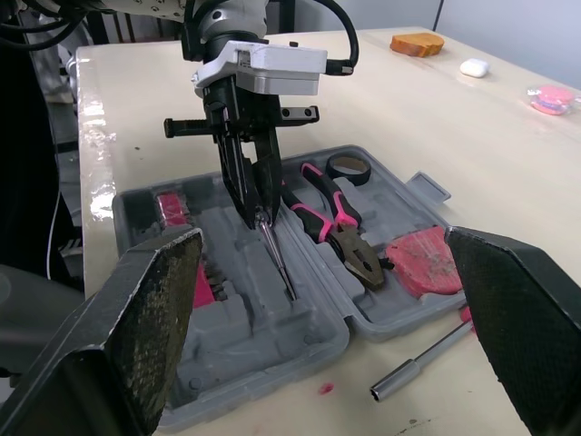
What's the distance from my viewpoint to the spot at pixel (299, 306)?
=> 23.7 centimetres
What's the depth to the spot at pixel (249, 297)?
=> 24.2 centimetres
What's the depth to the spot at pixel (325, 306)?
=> 22.9 centimetres
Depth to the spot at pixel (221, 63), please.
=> 21.9 centimetres
